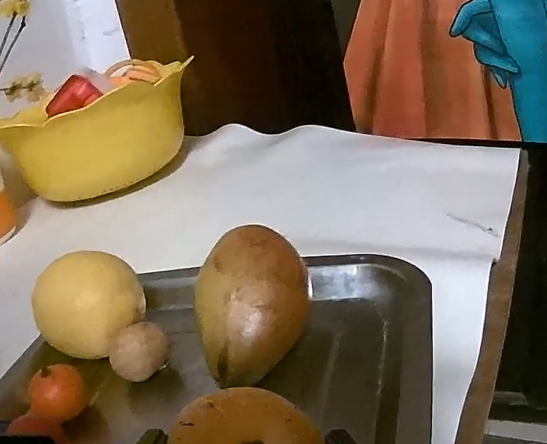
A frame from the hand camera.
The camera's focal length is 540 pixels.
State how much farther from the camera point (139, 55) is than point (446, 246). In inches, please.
12.3 inches
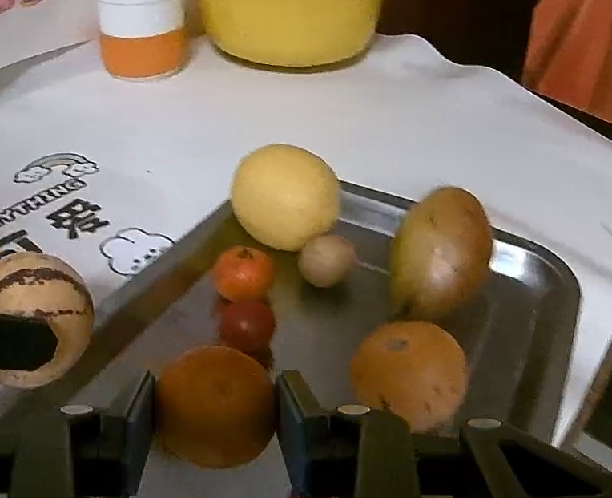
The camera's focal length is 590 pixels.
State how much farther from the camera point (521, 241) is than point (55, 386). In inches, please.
3.6 inches
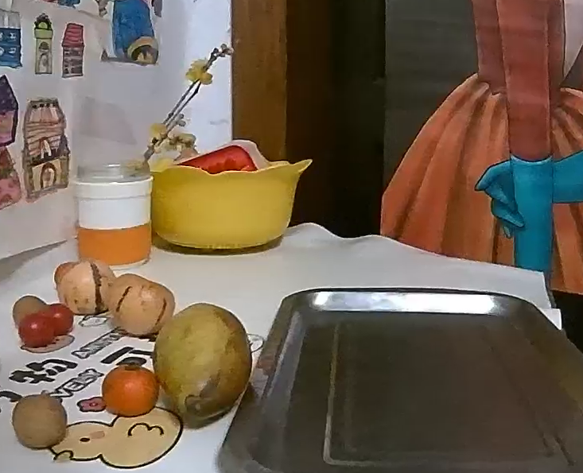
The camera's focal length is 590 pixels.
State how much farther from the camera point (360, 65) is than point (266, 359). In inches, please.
24.9 inches
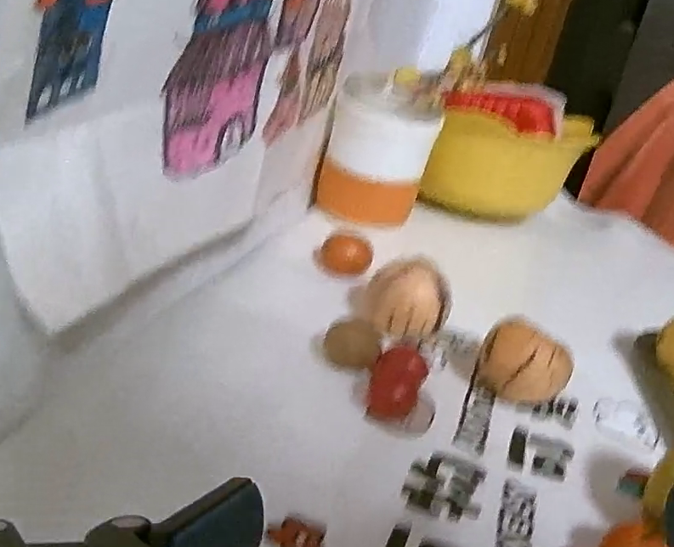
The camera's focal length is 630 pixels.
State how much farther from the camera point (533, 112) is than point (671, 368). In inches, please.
6.7 inches
